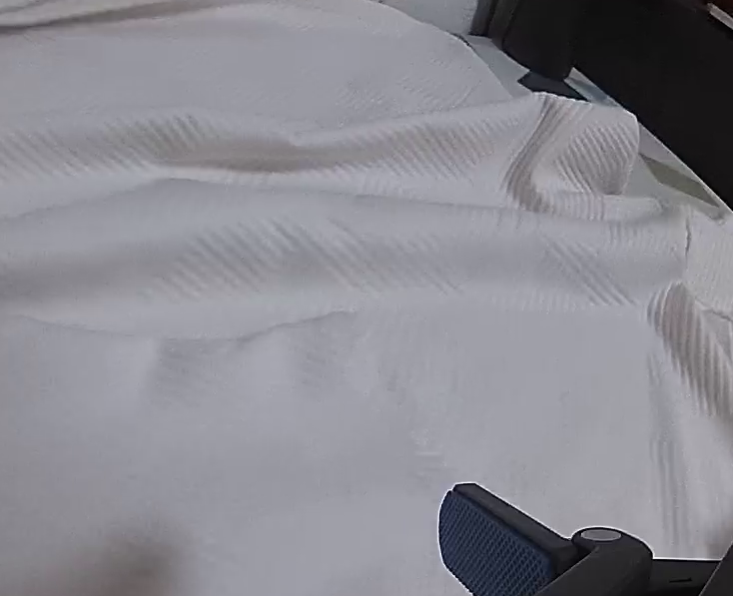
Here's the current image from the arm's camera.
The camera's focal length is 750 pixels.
**How far is pixel (183, 298) from me, looking through this camera? Report lengths in millimetres.**
approximately 296 mm

**What's the range from the camera to pixel (661, 57)? Report lengths in millimetres.**
approximately 744 mm

**I'm trying to tell which is farther from the camera, pixel (365, 321) or pixel (166, 549).**
pixel (365, 321)

**Estimate the distance that separates pixel (35, 123) and pixel (584, 398). Report lengths in millimetres.**
approximately 293 mm

